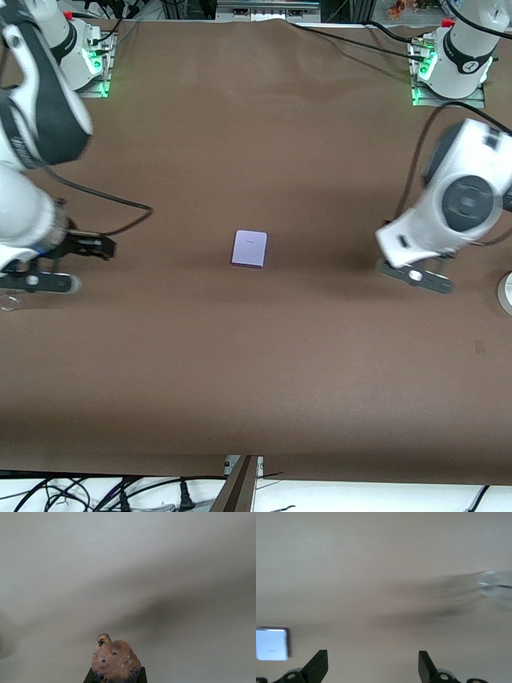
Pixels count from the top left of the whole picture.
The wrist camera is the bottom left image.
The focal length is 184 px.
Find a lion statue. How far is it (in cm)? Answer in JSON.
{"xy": [115, 665], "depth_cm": 12.5}
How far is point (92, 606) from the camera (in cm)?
32.5
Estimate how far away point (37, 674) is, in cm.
37.6
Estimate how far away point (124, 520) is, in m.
0.28
